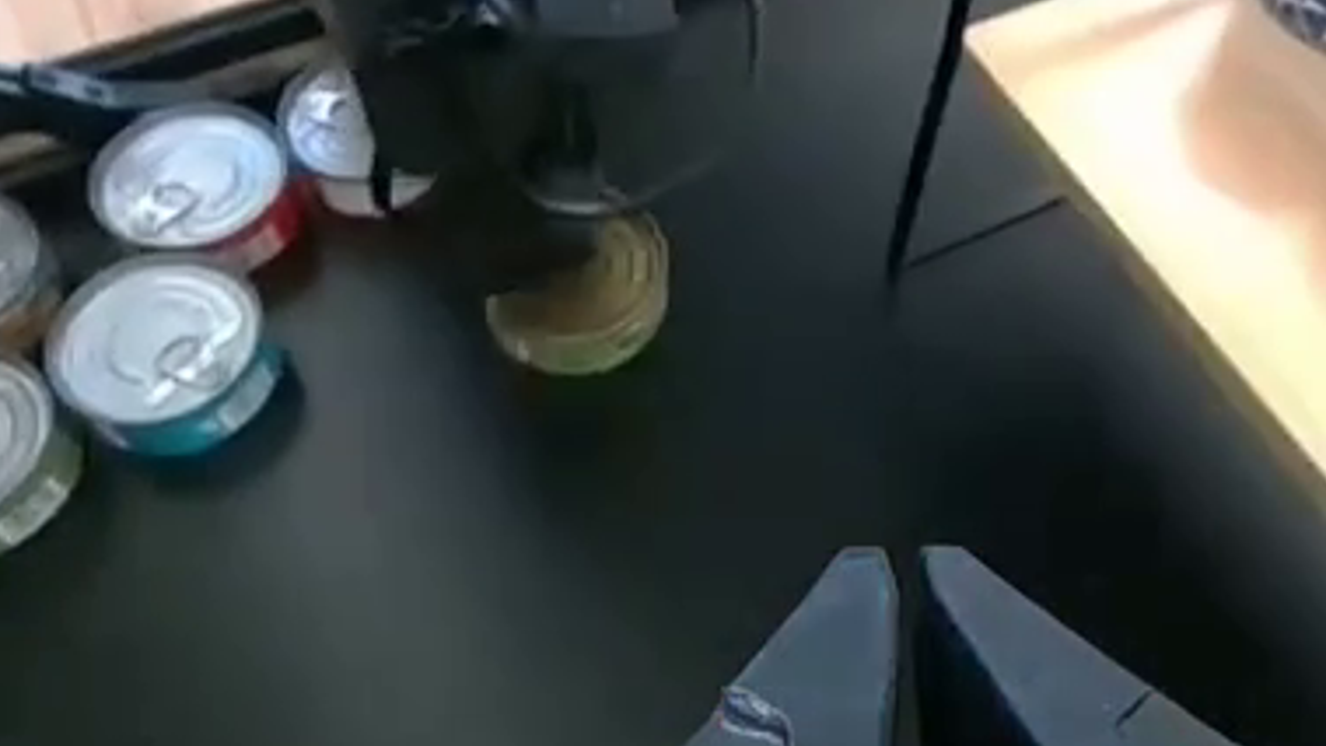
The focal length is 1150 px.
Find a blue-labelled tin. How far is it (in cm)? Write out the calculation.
Position in the image: (166, 365)
Opposite edges: (120, 268), (209, 447)
Size in pixels = √((209 - 120)² + (447 - 268)²) = 200 px
Real size ≈ 8.9 cm
Distance from the camera = focal length · real size / size in pixels = 1150 · 8.9 / 200 = 51.2 cm
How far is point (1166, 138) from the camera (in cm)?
42.7
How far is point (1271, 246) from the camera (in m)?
0.405
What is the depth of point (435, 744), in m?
0.441
